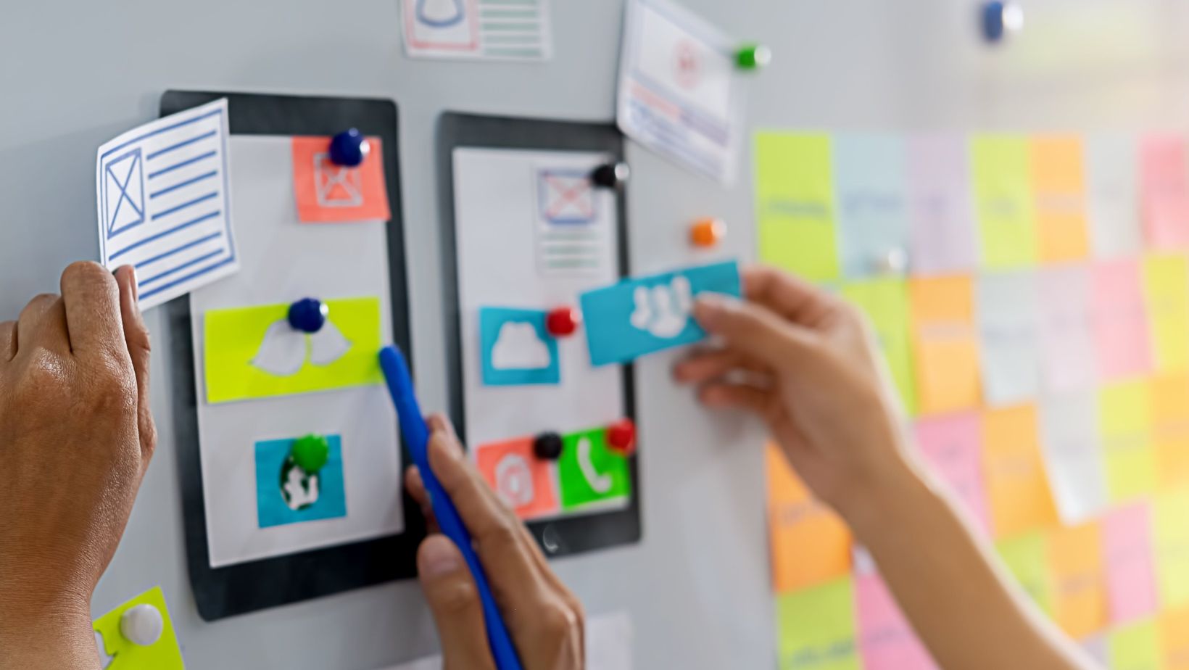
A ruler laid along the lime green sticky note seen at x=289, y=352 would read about 2.9 in.
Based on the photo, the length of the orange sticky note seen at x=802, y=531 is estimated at 3.0 in.
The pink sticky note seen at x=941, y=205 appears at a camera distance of 31.2 in.
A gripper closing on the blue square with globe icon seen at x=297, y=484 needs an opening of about 1.5 in.
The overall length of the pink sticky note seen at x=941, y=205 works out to 3.1 in.
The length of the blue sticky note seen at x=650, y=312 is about 3.1 in.
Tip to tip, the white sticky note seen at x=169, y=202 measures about 2.9 in.
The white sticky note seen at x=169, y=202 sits 21.5 in from the camera.
